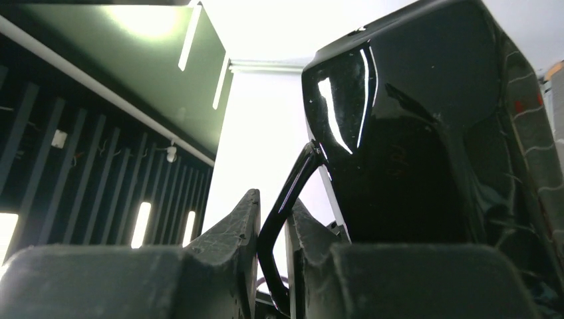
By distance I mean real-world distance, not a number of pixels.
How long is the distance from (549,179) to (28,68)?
6.118 feet

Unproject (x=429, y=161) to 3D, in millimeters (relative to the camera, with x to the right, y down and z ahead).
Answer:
(53, -1, 99)

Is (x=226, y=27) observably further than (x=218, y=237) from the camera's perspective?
Yes

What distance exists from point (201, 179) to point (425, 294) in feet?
10.34

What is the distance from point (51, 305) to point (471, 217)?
0.11 metres

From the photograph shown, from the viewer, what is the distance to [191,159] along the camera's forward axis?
108.98 inches

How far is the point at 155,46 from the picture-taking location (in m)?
1.75

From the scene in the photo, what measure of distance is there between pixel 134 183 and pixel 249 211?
2.26 meters

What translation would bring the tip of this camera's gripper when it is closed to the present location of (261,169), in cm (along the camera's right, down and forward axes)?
(-4.9, 0.1, 74.4)

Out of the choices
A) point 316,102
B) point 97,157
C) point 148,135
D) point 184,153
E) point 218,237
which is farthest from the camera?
point 184,153

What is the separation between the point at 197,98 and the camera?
2.30 m

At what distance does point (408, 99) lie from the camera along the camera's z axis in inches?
3.86

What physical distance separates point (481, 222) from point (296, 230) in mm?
63

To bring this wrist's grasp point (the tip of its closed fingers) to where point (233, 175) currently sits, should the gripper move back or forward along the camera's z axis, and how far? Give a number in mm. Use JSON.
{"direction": "forward", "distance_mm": 750}

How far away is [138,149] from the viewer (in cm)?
212.0

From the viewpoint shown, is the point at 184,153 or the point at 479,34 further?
the point at 184,153

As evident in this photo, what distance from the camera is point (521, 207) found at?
3.64 inches

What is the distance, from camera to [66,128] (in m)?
1.63

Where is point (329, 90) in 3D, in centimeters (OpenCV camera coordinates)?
(1.8, -2.7, 10.4)

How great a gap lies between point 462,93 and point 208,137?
274.0cm

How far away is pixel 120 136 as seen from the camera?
6.657 feet

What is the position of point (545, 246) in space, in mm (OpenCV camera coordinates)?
(86, 27, 92)

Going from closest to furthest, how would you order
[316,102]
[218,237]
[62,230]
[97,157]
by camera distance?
[218,237], [316,102], [62,230], [97,157]

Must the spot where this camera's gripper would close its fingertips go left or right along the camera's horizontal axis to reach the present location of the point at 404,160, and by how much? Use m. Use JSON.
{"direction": "right", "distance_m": 0.048}

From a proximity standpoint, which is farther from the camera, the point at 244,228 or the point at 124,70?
the point at 124,70

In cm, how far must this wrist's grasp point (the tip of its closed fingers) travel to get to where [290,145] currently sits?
75.6

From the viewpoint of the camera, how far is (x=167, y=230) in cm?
251.6
